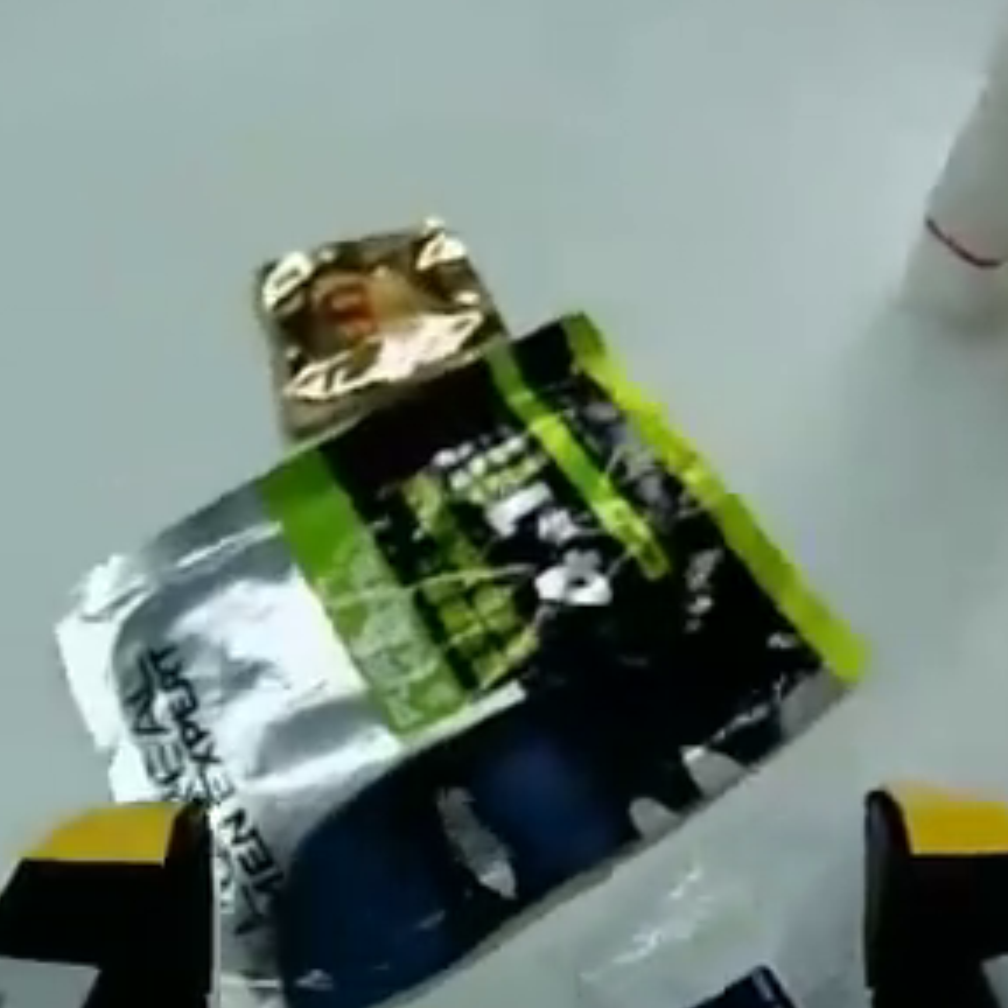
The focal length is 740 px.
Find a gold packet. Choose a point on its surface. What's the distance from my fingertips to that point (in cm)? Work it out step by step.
Where the fingertips would meet: pixel (500, 773), depth ≈ 12.4 cm
Gold packet: pixel (369, 316), depth ≈ 19.9 cm
Forward = object depth − fingertip depth = 19.9 − 12.4 = 7.5 cm
Right of the fingertips ≈ -3.8 cm
Down from the fingertips ≈ -9.8 cm
Total distance = √(forward² + right² + down²) = √(7.5² + (-3.8)² + (-9.8)²) = 12.9 cm
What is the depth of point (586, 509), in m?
0.170
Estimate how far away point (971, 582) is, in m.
0.161
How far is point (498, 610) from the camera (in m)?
0.157
